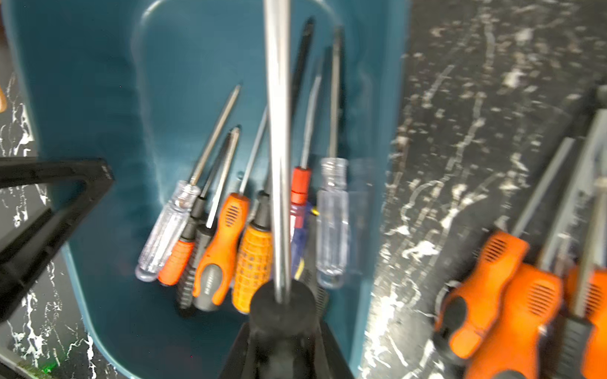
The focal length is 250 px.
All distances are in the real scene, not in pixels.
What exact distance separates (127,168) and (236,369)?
16.3cm

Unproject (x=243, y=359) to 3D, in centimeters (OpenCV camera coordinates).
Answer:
(-1.7, 4.3, 6.6)

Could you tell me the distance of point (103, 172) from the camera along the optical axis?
0.437ft

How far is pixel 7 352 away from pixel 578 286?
601 mm

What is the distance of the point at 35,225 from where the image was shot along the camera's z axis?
102 millimetres

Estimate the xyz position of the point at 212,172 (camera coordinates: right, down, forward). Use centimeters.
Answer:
(-7.0, -1.2, 18.5)

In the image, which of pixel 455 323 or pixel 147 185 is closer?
pixel 455 323

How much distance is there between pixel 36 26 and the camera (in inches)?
4.49

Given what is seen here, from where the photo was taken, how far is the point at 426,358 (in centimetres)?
18.9

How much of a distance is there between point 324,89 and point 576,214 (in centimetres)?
16.7

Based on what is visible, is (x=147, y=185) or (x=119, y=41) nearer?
(x=119, y=41)

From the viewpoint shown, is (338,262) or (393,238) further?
(393,238)

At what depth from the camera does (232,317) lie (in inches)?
7.59

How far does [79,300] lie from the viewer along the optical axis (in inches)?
5.62

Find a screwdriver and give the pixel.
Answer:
(277, 120)

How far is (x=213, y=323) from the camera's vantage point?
0.186 metres

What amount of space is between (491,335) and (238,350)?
0.537 feet

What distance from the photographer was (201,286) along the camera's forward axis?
0.172 meters
